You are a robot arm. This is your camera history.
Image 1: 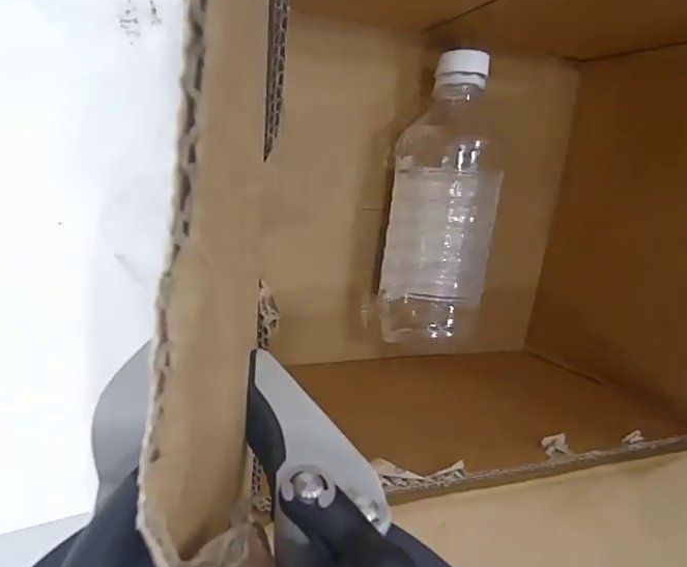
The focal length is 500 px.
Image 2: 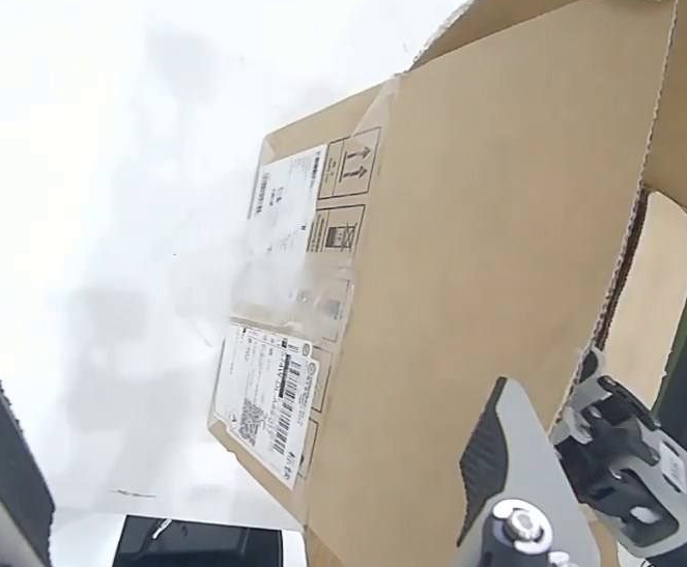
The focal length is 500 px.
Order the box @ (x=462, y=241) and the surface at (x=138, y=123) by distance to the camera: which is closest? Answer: The box @ (x=462, y=241)
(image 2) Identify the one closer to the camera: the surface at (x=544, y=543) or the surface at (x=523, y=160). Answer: The surface at (x=544, y=543)
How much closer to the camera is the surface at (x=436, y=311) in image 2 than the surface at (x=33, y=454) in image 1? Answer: 0.092 metres
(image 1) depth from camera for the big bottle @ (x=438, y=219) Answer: Approximately 0.288 metres
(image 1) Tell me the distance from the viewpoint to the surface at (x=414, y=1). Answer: Approximately 0.248 metres
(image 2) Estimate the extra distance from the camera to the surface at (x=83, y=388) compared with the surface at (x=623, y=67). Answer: Approximately 0.161 metres
